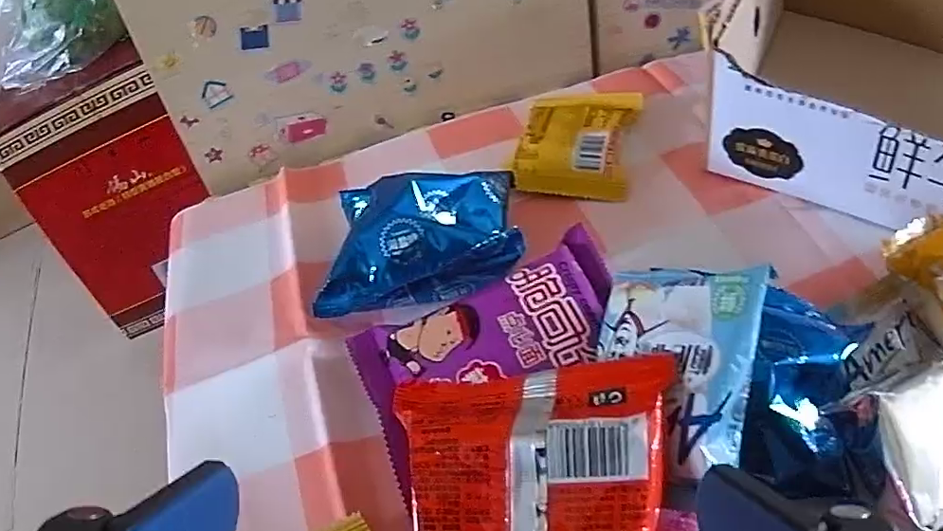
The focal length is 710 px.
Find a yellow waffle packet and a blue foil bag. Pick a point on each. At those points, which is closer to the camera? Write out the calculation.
Yellow waffle packet: at (569, 146), depth ≈ 36.6 cm
Blue foil bag: at (426, 236), depth ≈ 30.2 cm
Comparison: 30.2 < 36.6
Answer: blue foil bag
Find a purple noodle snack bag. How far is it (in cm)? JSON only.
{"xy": [536, 318], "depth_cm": 27.1}
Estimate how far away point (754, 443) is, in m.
0.218
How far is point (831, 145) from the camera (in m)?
0.295
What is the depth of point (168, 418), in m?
0.311
